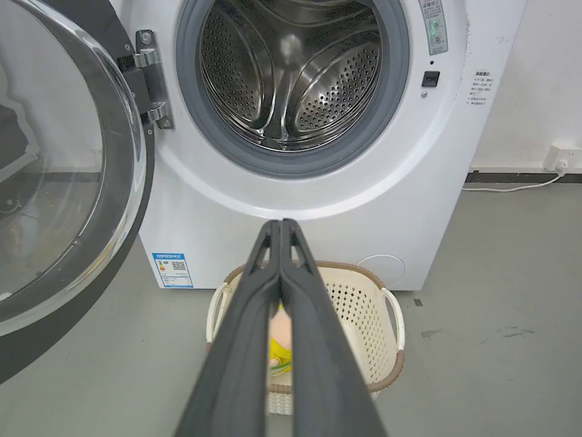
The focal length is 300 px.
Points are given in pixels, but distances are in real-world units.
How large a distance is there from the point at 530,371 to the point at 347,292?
0.382 meters

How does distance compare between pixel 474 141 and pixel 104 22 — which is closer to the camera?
pixel 104 22

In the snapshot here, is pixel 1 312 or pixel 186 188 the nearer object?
pixel 1 312

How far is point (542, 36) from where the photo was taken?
2.710ft

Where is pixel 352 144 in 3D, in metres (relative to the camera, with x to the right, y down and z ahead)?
(0.099, -0.123, 0.488)

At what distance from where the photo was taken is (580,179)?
1.107m

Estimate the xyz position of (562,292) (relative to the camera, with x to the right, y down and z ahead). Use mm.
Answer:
(663, 182, 710)

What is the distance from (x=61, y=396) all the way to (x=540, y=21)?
1.479 m

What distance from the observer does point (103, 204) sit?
0.357 metres

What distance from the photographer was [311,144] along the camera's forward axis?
52.3 centimetres

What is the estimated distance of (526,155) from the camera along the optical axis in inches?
41.70

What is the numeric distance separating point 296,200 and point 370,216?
0.141 meters

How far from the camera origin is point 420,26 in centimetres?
38.6

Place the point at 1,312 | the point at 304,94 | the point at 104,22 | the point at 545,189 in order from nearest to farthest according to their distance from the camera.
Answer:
the point at 1,312, the point at 104,22, the point at 304,94, the point at 545,189

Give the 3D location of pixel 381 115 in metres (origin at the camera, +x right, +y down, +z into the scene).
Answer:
(0.139, -0.162, 0.459)

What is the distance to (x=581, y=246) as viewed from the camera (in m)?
0.836

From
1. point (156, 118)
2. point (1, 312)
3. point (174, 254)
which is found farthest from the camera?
point (174, 254)

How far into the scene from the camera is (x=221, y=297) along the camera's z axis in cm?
53.4

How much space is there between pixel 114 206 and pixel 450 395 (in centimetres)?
62.4

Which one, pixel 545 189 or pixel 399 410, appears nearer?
pixel 399 410

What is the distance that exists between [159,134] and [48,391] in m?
0.523

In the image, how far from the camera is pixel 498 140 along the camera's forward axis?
1.026m

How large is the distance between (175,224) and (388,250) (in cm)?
42.6
